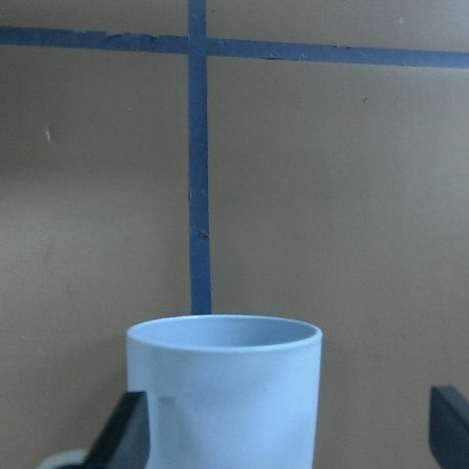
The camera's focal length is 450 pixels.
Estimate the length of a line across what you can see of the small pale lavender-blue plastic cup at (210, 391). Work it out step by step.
Physical size ≈ 6.3 cm
Edge pixels: (146, 391), (318, 391)
Apparent size = 318 − 146 = 172 px
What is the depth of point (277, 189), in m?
0.237
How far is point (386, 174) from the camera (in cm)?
24.7
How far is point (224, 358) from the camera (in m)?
0.146
